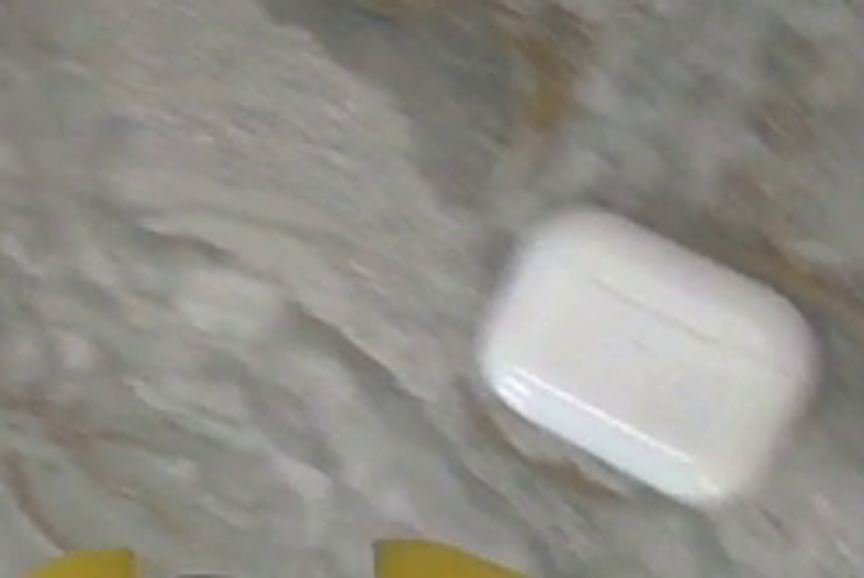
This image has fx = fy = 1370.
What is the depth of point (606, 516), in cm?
27.5
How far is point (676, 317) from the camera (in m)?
0.263
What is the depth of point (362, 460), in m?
0.291
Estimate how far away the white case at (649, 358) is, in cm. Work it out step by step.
True size: about 5.9 cm
Opposite edges: (501, 287), (788, 426)
Size in pixels = sqrt((788 - 501)^2 + (426 - 287)^2) = 319 px
Distance from the camera = focal length * true size / size in pixels = 1370 * 5.9 / 319 = 25.3 cm
